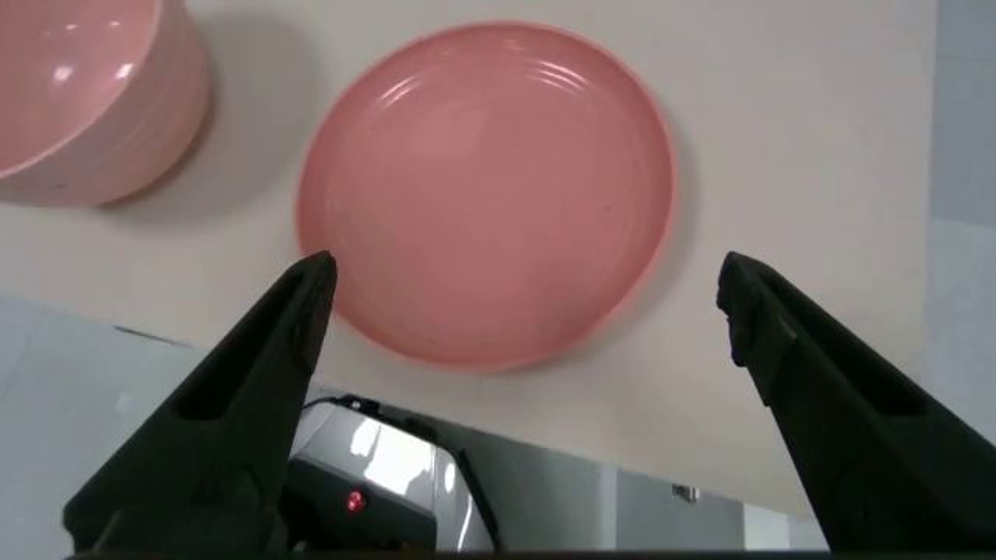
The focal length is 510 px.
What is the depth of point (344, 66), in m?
0.29
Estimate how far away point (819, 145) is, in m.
0.23
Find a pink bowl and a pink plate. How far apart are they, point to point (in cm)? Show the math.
Pink bowl: pixel (81, 94), depth ≈ 30.1 cm
Pink plate: pixel (490, 192), depth ≈ 25.4 cm
Offset in the image plane ≈ 25.2 cm
Depth offset = 30.1 - 25.4 = 4.7 cm
Straight-line distance = sqrt(offset in the image plane^2 + depth offset^2) = sqrt(25.2^2 + 4.7^2) = 25.6 cm
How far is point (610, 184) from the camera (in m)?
0.24
